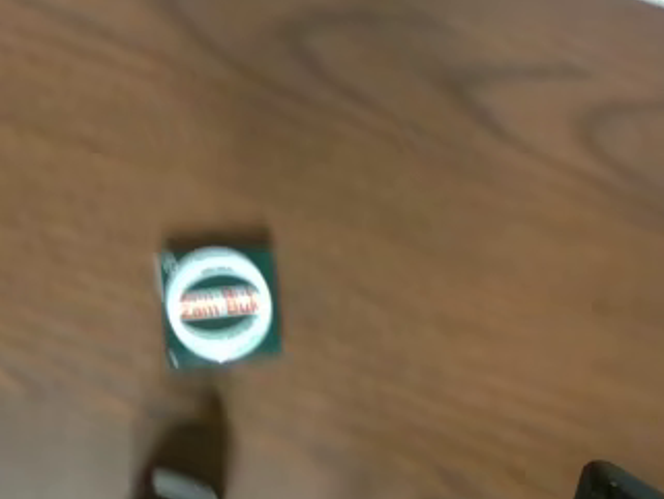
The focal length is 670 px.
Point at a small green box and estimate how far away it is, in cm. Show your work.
Pixel: (216, 278)
Edges: (215, 247), (225, 363)
Span in the image = √((225 - 215)² + (363 - 247)²) = 116 px
True span ≈ 6.4 cm
Depth = focal length × true span / span in the image = 670 × 6.4 / 116 = 37.0 cm
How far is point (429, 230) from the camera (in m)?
0.42
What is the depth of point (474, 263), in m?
0.42
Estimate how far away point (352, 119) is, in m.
0.43
